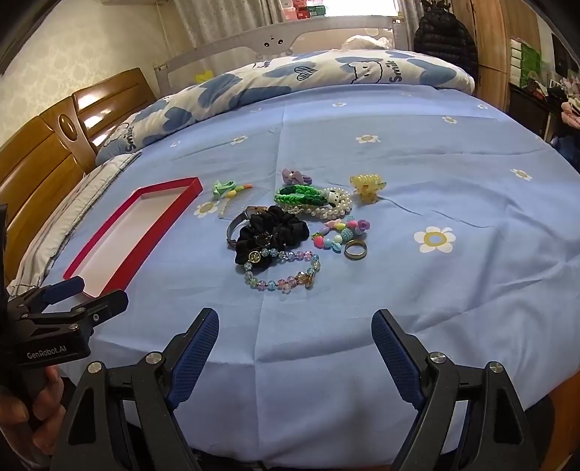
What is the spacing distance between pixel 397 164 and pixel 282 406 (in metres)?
0.37

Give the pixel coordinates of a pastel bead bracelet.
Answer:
(285, 281)

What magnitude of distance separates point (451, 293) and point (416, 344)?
0.12 m

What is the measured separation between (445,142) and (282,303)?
466mm

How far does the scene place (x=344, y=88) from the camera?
2.568 feet

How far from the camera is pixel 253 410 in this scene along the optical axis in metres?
0.13

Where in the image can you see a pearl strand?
(335, 209)

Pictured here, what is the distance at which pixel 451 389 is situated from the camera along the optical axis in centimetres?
4.8

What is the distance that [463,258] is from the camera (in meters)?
0.18

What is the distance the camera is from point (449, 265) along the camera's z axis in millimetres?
176

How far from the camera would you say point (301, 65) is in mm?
814

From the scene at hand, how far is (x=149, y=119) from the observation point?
85.5 centimetres

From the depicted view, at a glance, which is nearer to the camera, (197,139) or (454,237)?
(454,237)

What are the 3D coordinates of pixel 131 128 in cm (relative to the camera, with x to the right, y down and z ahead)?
(-78.8, -54.6, 85.2)

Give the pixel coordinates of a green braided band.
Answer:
(300,197)

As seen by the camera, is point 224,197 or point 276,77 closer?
point 224,197

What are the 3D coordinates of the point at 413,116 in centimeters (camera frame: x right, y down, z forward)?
(33.5, -33.3, 50.5)

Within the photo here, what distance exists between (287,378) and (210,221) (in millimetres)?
249

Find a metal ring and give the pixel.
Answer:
(355, 249)

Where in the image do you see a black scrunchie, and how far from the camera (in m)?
(277, 226), 0.257 m

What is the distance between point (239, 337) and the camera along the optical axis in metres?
0.18

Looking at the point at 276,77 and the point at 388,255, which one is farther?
the point at 276,77
